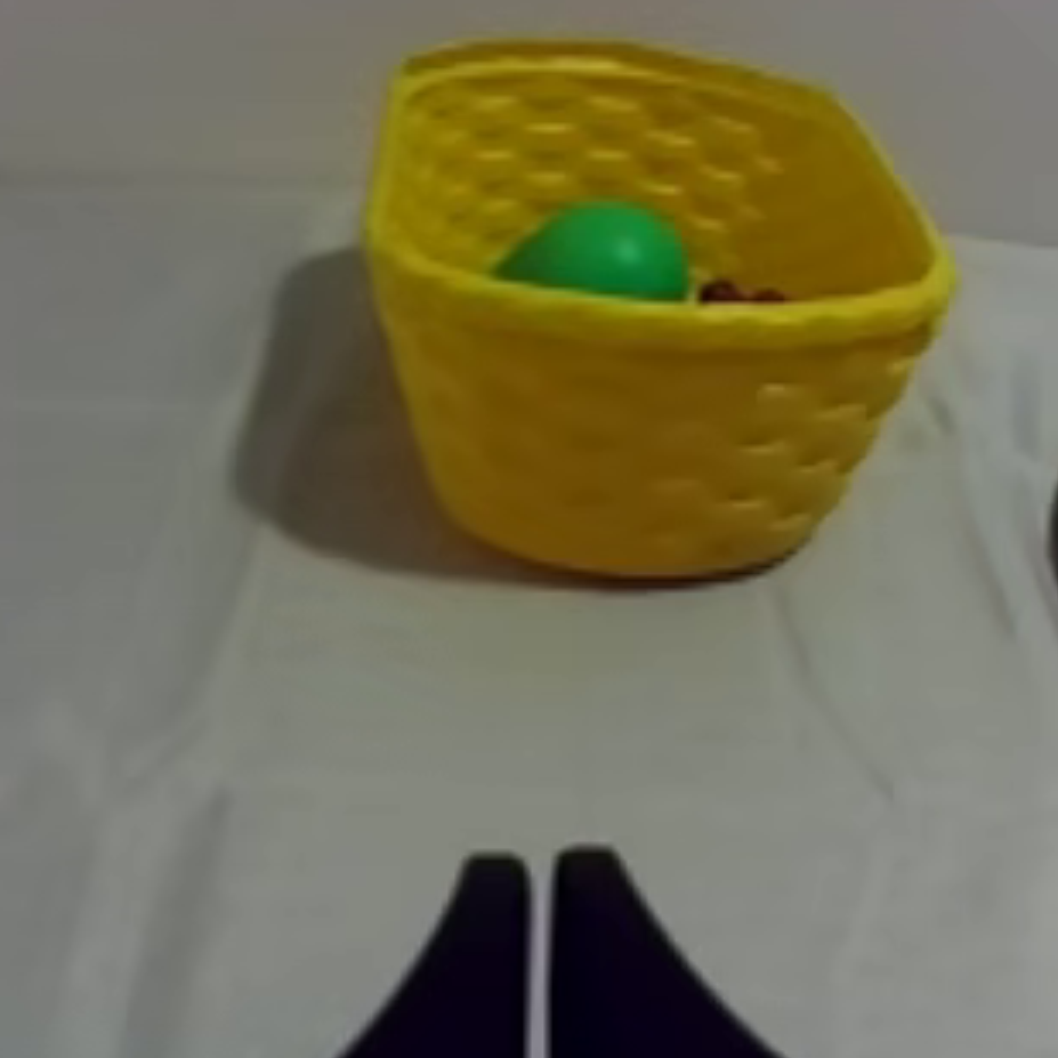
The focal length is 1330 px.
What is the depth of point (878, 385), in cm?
38.4
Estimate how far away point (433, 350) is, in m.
0.381
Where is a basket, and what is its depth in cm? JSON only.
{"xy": [641, 429], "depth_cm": 37.4}
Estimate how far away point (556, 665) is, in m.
0.403
